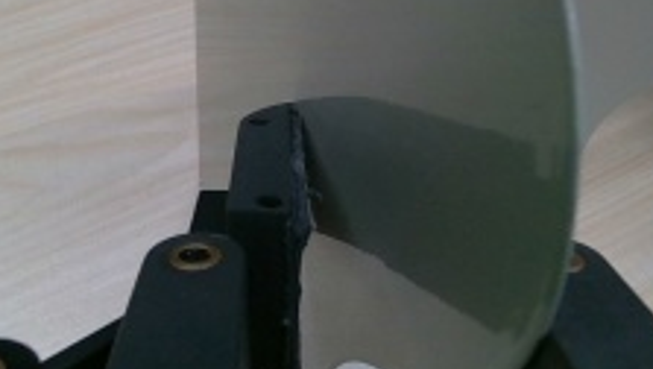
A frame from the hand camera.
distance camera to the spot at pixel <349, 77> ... 3.3 in.
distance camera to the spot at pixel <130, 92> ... 10.3 in.
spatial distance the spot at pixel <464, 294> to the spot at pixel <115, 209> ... 6.9 in.
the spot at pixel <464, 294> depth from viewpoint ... 2.9 in.
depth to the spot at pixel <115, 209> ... 8.8 in.
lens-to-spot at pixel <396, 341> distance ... 3.4 in.
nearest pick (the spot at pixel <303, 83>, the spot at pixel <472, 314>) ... The spot at pixel <472, 314>.
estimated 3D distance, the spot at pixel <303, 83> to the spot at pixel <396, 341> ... 1.5 in.
